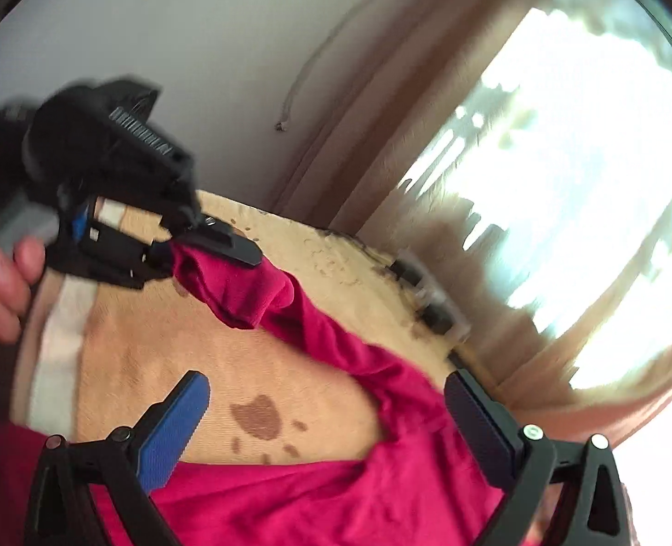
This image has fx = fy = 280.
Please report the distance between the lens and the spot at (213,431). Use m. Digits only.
0.133
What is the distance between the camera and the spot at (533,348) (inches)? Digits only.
18.3
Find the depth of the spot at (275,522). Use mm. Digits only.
104
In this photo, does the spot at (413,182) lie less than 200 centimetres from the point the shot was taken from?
yes
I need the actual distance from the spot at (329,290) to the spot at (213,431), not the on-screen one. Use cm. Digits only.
23.3
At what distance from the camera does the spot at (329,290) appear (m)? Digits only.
0.347
